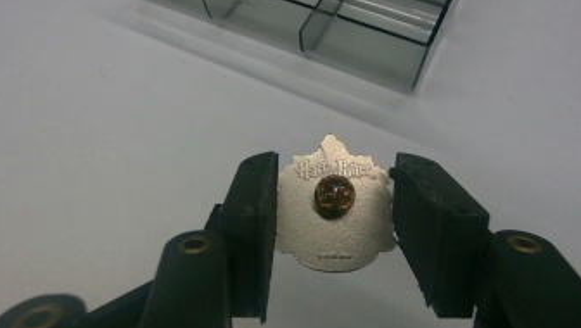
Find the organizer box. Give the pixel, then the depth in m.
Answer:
[300, 6], 0.166 m

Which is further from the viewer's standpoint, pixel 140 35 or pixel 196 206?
pixel 140 35

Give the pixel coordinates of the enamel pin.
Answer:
(334, 220)

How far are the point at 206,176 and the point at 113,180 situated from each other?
0.05 meters

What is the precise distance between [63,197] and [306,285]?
127mm

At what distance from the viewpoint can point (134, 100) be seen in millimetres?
208

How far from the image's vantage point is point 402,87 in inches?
7.67

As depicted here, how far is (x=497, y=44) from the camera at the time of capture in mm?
202

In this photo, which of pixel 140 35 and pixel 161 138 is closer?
pixel 161 138

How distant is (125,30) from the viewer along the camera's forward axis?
0.755 feet

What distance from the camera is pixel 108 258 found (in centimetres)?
17.3

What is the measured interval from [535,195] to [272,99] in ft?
0.44

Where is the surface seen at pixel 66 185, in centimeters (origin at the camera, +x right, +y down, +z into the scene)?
(-11.2, 1.1, 19.0)

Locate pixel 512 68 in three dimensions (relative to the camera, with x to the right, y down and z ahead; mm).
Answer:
(118, -51, 195)

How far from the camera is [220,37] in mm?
221

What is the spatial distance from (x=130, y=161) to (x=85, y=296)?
65 mm

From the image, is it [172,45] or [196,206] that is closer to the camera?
[196,206]

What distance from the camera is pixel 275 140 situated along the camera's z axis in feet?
0.62

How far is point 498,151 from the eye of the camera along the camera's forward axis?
0.18m
